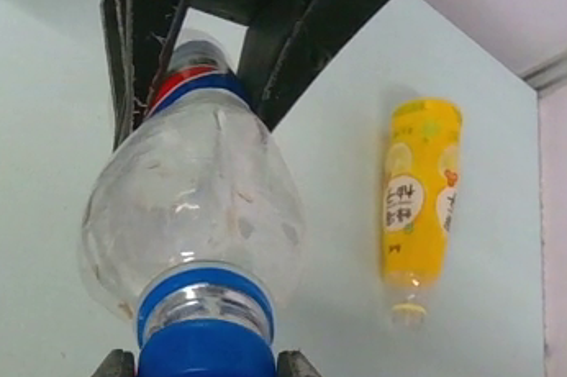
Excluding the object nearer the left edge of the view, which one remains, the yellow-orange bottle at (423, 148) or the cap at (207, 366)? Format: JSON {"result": "the yellow-orange bottle"}
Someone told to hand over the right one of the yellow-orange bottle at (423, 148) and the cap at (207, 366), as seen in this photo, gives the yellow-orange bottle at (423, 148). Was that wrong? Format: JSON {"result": "no"}
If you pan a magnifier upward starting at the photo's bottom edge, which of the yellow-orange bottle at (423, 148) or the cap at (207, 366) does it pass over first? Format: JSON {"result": "the cap"}
